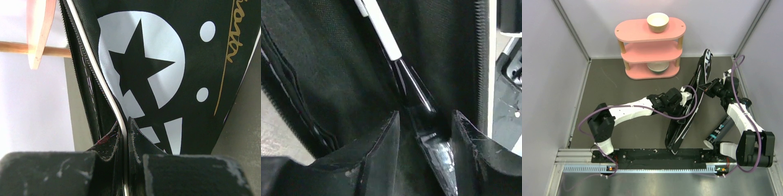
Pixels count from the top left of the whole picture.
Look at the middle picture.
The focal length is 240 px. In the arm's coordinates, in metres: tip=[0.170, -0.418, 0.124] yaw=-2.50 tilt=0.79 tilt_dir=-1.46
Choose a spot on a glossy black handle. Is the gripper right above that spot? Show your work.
Glossy black handle: at (435, 147)
Going straight down, the gripper lands at: (424, 117)
Error right in the image ≈ 0.006 m
Error up in the image ≈ -0.021 m
Image right, in the arm's axes = (cos(yaw), sin(yaw)) = (cos(-2.50), sin(-2.50)) = (-0.801, -0.598)
Image up, in the arm's axes = (-sin(yaw), cos(yaw)) = (0.598, -0.801)
Move = error right × image right + error up × image up = 0.006 × (-0.801, -0.598) + (-0.021) × (0.598, -0.801) = (-0.017, 0.013) m
Target = tip + move = (0.170, -0.418) + (-0.017, 0.013) = (0.153, -0.405) m
Length of the move = √((-0.017)² + 0.013²) = 0.021 m
Lined up (within 0.02 m)? 0.021 ≥ 0.02, so no
